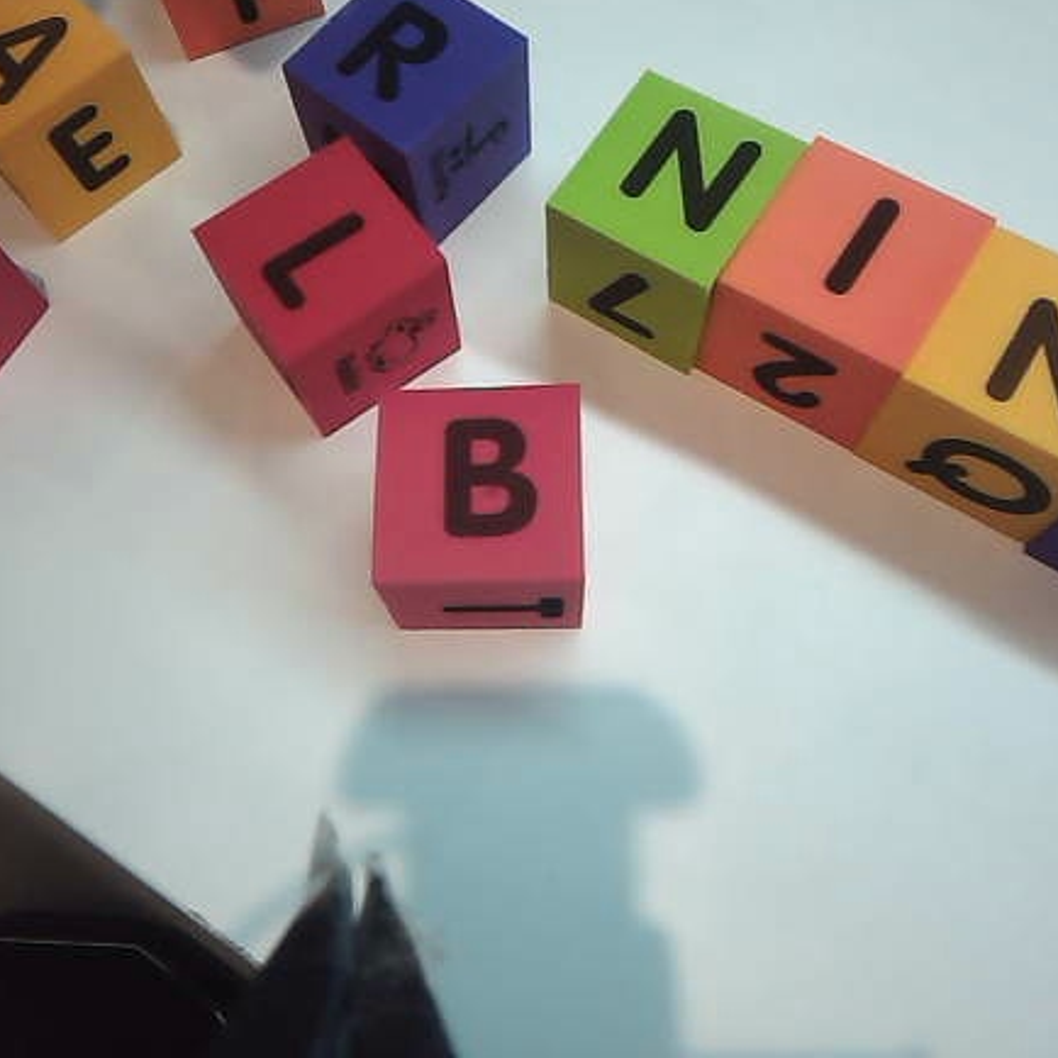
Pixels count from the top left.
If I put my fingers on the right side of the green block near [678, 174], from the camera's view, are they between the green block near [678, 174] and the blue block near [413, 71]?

No

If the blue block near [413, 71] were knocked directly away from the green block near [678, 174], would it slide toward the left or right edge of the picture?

Left

